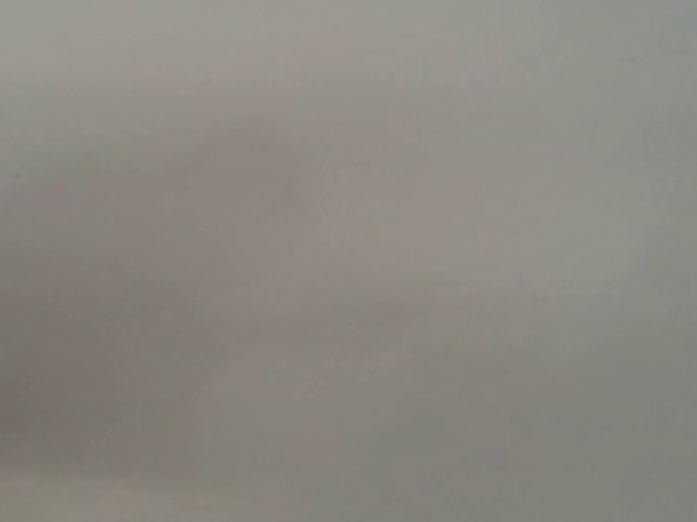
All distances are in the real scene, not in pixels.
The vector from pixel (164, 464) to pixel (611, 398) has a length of 182 millimeters.
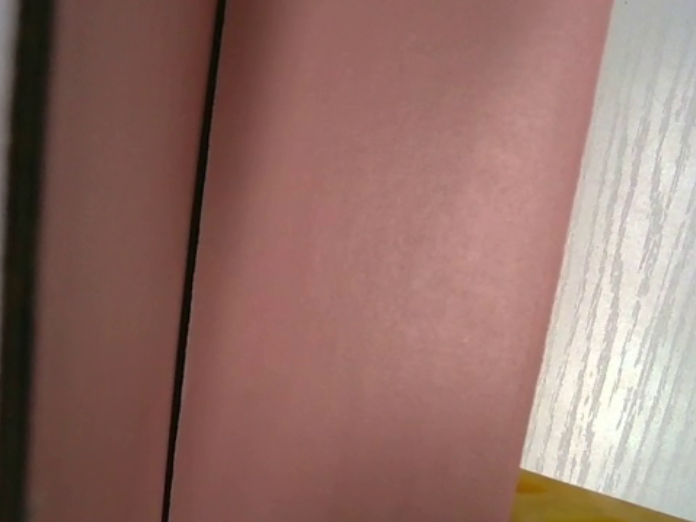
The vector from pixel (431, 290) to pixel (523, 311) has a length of 11 millimeters.
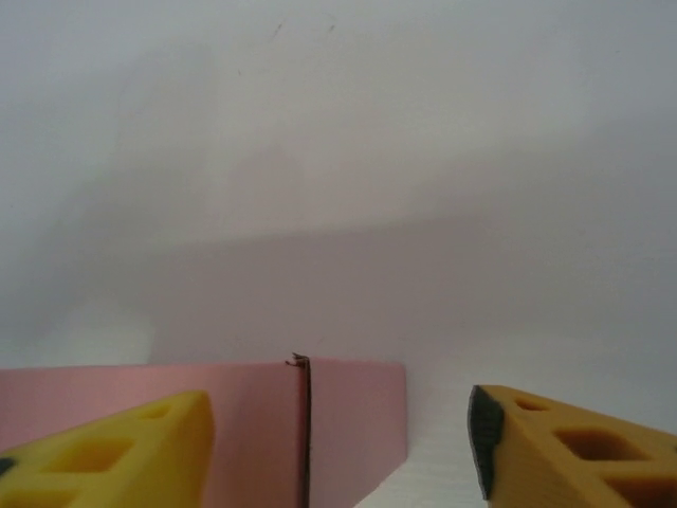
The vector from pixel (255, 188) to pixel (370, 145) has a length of 72 millimeters.
